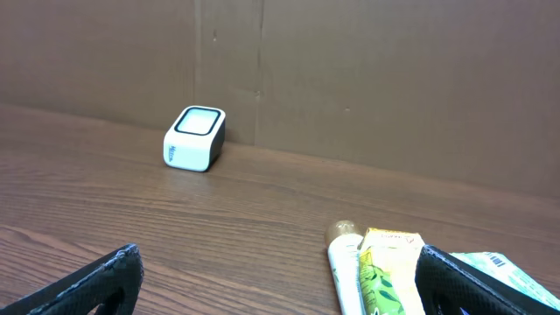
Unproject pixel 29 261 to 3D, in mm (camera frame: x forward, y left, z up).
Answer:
(309, 273, -115)

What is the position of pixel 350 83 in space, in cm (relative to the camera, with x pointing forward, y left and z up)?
(55.8, -14.4, 14.3)

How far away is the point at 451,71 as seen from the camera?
0.512m

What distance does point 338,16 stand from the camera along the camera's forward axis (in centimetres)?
51.6

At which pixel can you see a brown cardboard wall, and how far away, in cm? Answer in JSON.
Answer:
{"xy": [367, 80], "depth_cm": 54.8}

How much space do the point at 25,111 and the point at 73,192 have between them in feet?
1.566

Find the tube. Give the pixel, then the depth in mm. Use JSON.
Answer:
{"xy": [346, 271], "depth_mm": 290}

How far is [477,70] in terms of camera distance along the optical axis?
1.651 feet

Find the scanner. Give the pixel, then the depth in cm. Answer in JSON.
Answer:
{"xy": [194, 137], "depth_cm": 51.0}

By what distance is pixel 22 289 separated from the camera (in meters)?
0.280

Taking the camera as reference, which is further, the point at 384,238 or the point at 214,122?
the point at 214,122

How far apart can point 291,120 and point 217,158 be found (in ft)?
0.582

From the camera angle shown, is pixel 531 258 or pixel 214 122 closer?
pixel 531 258

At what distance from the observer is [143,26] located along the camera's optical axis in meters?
0.605

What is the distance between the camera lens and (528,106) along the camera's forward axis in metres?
0.508

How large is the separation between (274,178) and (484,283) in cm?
46.2

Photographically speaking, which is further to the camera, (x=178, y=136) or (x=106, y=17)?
(x=106, y=17)

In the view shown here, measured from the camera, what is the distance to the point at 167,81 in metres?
0.643

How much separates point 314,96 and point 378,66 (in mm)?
133

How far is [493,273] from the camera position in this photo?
256 millimetres
